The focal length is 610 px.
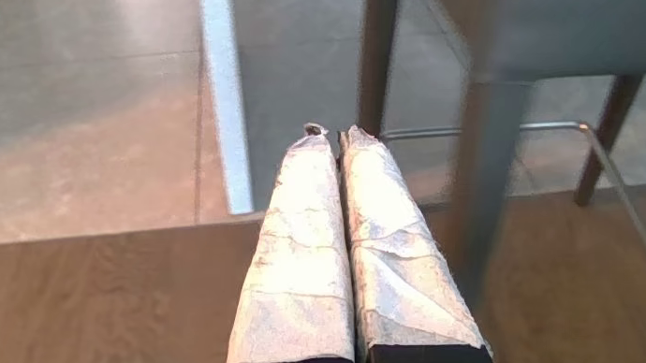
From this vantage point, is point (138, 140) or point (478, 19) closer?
point (478, 19)

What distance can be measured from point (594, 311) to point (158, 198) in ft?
2.448

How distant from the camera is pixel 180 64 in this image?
145.3cm

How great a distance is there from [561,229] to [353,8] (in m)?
0.870

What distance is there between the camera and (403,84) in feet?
4.538

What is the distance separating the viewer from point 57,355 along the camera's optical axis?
857 mm

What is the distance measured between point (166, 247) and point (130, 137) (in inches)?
13.13

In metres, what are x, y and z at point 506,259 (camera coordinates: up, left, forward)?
(-0.128, -0.300, 1.004)

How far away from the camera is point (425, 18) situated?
1611 millimetres

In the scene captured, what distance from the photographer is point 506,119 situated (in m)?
0.435

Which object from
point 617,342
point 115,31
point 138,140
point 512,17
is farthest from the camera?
point 115,31

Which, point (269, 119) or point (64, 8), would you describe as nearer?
point (269, 119)

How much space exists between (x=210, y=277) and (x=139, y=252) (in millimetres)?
137

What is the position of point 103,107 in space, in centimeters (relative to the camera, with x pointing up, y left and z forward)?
(16.5, 48.5, 131.7)

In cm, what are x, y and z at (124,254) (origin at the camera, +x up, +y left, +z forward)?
(-12.2, 33.3, 99.8)

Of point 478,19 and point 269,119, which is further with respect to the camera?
point 269,119

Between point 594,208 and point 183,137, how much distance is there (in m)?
0.790

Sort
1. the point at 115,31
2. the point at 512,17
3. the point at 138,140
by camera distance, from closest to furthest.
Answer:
the point at 512,17, the point at 138,140, the point at 115,31

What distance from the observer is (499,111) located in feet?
1.413

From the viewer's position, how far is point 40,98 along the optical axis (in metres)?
1.340

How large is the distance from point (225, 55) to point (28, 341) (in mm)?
514

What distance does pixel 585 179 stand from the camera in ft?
3.478

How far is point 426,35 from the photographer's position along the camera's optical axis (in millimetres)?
1544
